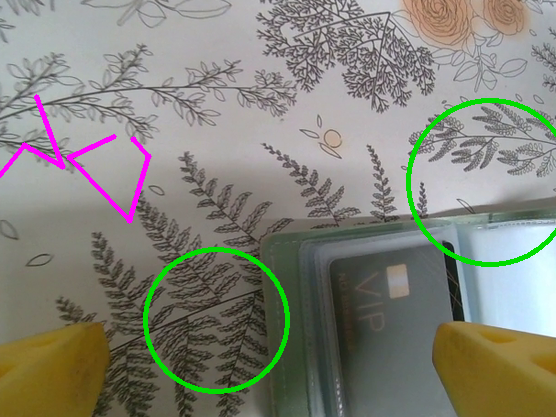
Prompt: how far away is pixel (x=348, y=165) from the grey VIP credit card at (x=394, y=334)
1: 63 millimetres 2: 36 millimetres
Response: 1: 63 millimetres

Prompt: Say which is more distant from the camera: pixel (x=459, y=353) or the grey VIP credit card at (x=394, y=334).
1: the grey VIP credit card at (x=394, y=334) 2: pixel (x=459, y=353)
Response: 1: the grey VIP credit card at (x=394, y=334)

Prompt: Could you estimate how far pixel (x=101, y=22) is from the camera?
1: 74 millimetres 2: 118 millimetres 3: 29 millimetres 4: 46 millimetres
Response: 2: 118 millimetres

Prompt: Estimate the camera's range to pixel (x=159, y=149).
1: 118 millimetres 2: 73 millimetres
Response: 1: 118 millimetres

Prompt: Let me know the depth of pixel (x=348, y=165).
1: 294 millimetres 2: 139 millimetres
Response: 2: 139 millimetres

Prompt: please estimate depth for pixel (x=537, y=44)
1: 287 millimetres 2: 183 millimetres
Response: 2: 183 millimetres

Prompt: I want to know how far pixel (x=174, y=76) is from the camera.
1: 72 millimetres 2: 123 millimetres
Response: 2: 123 millimetres

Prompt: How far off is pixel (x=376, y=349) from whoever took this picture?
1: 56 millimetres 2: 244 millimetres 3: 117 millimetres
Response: 3: 117 millimetres

